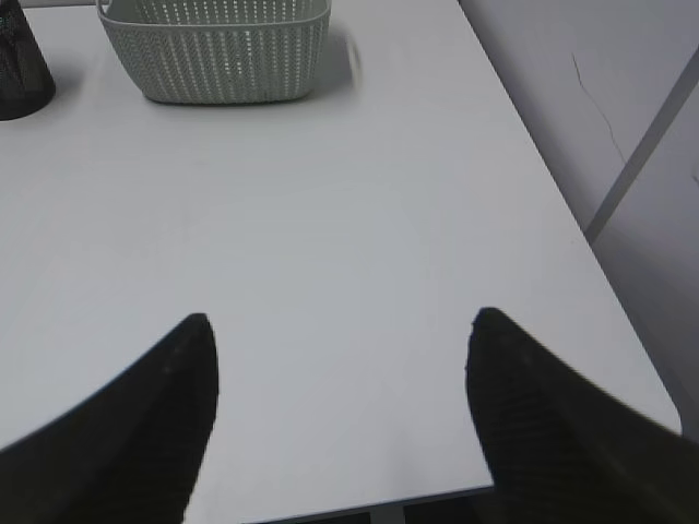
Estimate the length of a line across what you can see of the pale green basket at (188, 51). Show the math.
Actual size ≈ 17.4 cm
Edge pixels: (116, 51), (320, 51)
Size in the image = 320 - 116 = 204 px
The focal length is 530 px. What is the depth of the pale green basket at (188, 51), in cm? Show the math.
Distance from the camera = focal length * actual size / size in the image = 530 * 17.4 / 204 = 45.2 cm
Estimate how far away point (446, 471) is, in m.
0.31
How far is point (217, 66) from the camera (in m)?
0.47
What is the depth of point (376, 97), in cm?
52.3
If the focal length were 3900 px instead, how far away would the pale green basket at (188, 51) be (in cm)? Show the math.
Distance from the camera = focal length * actual size / size in the image = 3900 * 17.4 / 204 = 332.6 cm
